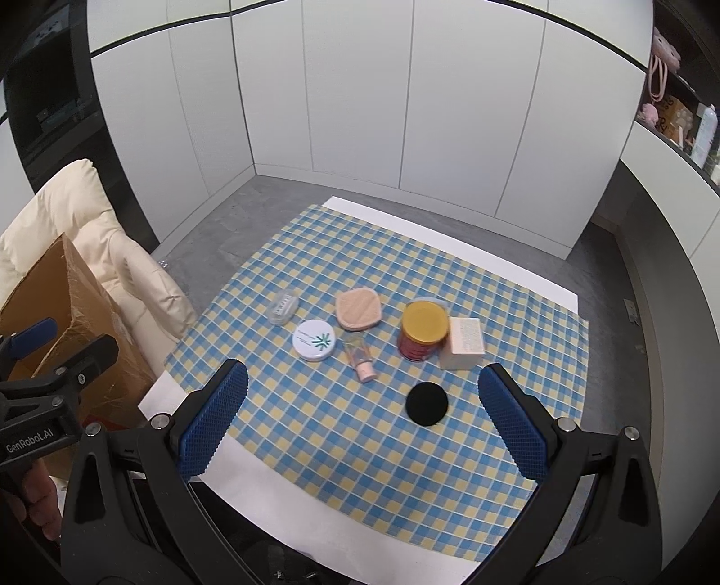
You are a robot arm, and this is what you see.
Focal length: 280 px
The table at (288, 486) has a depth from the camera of 241 mm.
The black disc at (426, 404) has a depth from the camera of 301 mm.
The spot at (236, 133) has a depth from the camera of 1232 mm.
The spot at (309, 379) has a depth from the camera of 327 mm.
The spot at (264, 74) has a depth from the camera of 999 mm.
